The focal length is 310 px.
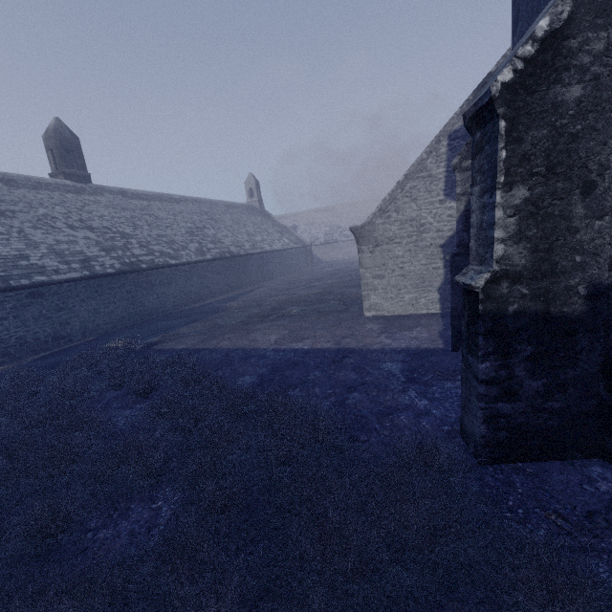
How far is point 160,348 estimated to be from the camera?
10938 millimetres

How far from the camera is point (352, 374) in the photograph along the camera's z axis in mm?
6668

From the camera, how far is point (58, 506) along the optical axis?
145 inches

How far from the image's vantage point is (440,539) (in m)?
2.63

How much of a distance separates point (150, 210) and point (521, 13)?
2443 cm

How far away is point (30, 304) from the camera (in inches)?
491

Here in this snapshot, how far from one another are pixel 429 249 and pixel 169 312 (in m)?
15.5

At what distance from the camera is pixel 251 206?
39406mm

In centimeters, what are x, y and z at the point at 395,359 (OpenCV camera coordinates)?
(209, 124, 716)

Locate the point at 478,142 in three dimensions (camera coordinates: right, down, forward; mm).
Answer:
(1904, -1809, 3375)

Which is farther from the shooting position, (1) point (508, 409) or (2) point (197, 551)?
(1) point (508, 409)

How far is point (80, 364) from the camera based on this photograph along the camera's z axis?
874 centimetres

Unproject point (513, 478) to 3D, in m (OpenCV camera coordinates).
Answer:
(2.34, 1.94, 3.44)

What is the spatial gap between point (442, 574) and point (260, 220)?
122ft

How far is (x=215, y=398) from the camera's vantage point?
5.61 metres

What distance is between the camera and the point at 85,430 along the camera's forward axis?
16.0 ft

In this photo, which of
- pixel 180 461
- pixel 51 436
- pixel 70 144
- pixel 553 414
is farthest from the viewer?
pixel 70 144

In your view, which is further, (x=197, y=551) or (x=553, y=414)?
(x=553, y=414)

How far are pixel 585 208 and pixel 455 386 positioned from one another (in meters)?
3.51

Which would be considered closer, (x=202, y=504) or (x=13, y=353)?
(x=202, y=504)

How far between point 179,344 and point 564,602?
1106 cm

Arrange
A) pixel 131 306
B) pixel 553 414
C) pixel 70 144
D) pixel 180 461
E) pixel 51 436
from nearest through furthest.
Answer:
pixel 553 414, pixel 180 461, pixel 51 436, pixel 131 306, pixel 70 144

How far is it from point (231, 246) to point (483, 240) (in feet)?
81.2
